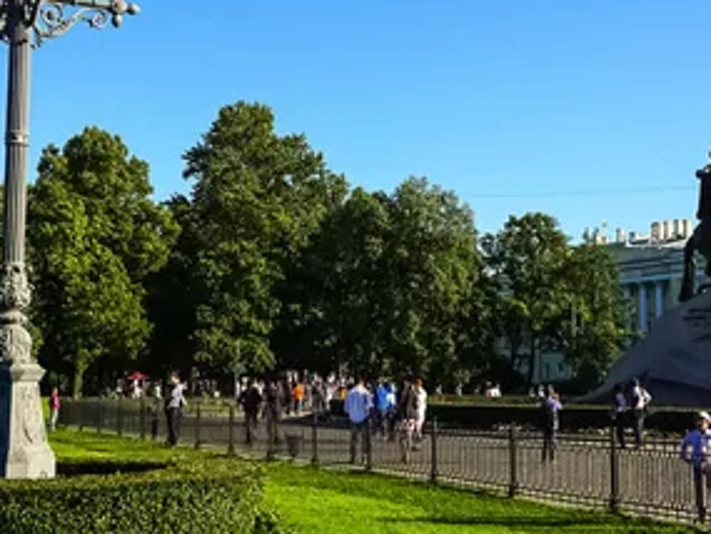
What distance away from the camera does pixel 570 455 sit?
2083cm

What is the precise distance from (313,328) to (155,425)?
29528 mm

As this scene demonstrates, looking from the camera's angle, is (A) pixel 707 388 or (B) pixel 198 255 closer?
(A) pixel 707 388

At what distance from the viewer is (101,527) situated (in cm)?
1193

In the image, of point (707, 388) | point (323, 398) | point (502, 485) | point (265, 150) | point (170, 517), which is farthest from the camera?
point (265, 150)

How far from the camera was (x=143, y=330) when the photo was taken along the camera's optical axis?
6314cm

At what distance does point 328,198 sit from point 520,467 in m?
51.6

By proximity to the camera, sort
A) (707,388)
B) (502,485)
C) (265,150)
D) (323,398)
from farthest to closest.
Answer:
(265,150) → (323,398) → (707,388) → (502,485)

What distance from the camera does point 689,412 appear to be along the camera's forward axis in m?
32.6

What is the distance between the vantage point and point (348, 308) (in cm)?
6311

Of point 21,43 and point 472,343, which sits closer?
point 21,43

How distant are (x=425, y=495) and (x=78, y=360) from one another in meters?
43.6

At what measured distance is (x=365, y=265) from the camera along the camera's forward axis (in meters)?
62.3

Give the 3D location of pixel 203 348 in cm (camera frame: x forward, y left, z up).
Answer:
(6226, 754, -400)

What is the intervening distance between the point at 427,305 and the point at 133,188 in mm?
17197

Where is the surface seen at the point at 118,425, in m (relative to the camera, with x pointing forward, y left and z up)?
(39.65, 7.46, -4.98)

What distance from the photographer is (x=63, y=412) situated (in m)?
45.1

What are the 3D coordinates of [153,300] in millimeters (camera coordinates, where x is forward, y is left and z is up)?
(68571, 11048, -1834)

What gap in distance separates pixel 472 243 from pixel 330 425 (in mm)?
20685

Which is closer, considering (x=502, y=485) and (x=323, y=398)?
(x=502, y=485)

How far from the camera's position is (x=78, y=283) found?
5899 cm

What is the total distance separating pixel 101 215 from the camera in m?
63.7

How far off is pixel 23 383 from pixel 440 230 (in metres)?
49.3
